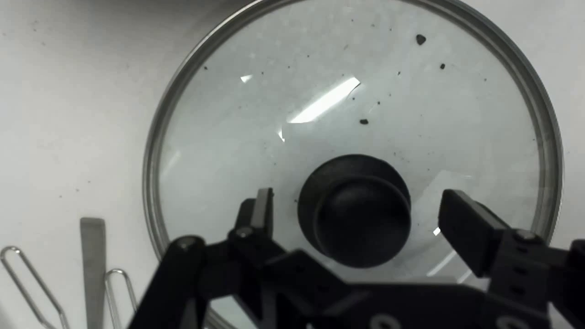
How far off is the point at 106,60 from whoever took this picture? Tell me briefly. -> Maybe 8.1 in.
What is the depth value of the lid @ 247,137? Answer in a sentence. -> It's roughly 8.2 in from the lens.
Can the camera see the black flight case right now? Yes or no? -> no
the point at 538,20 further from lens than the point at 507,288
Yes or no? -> yes
